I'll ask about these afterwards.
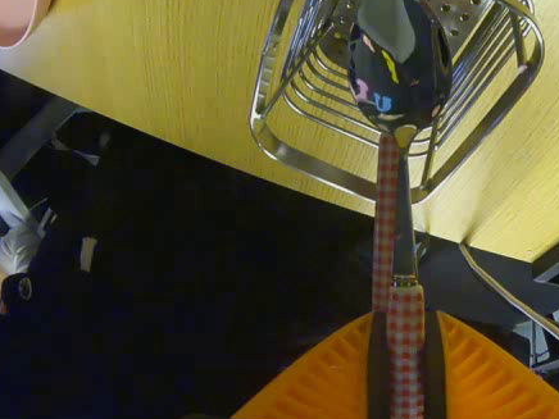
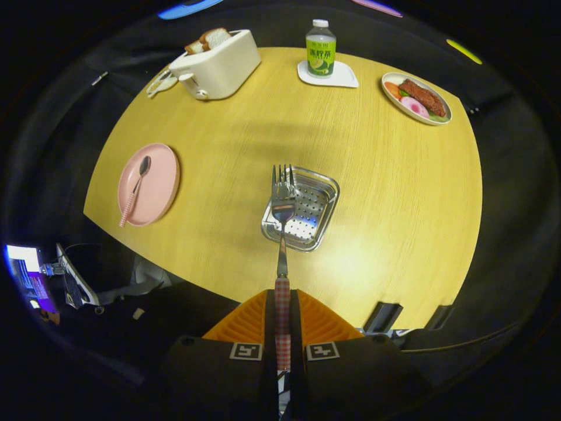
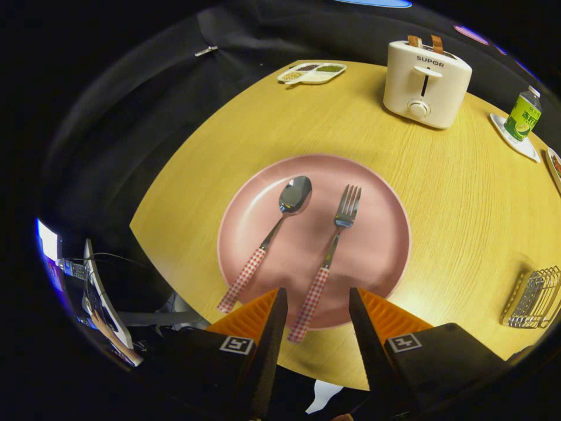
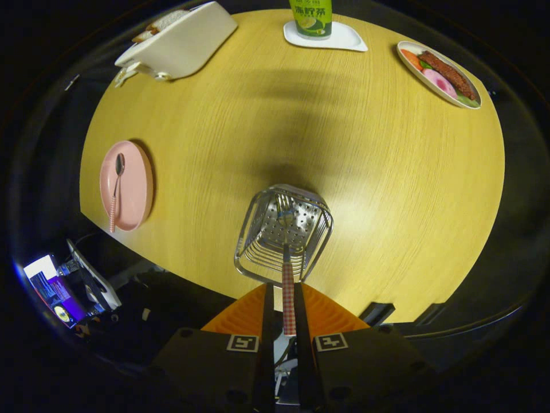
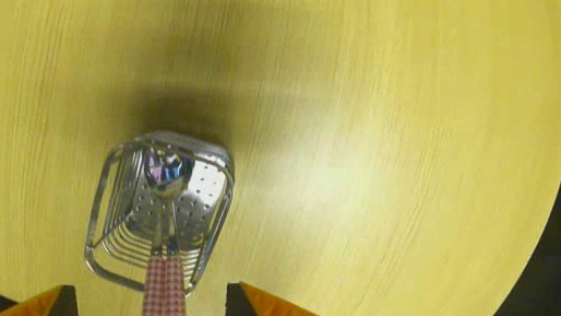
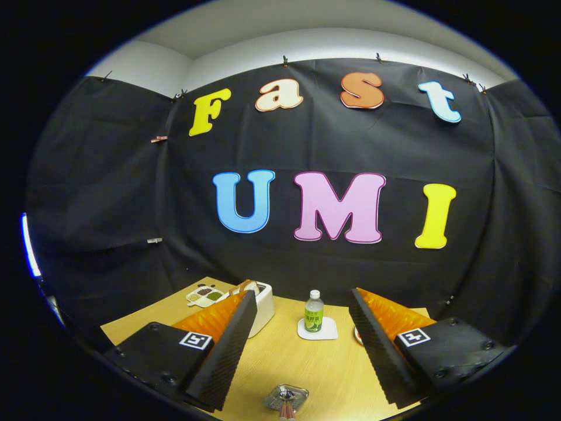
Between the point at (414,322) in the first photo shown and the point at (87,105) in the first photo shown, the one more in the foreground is the point at (414,322) in the first photo shown.
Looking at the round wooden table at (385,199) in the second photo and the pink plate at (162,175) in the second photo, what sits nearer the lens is the round wooden table.
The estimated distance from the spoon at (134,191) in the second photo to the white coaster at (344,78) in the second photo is 58.7 cm.
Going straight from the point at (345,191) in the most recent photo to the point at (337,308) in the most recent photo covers 56.4 cm.
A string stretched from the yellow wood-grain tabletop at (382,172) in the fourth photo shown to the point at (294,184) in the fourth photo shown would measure 12.6 cm.
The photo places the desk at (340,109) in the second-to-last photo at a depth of 28.6 cm.
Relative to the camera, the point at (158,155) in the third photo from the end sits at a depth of 29.5 cm.
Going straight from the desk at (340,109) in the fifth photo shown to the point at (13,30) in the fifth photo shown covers 31.1 cm.
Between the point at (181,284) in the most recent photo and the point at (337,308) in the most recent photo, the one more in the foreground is the point at (337,308) in the most recent photo.
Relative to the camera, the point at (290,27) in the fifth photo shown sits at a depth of 27.2 cm.
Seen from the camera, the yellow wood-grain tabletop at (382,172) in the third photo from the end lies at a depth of 22.2 cm.
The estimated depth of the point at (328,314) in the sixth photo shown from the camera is 64.8 cm.
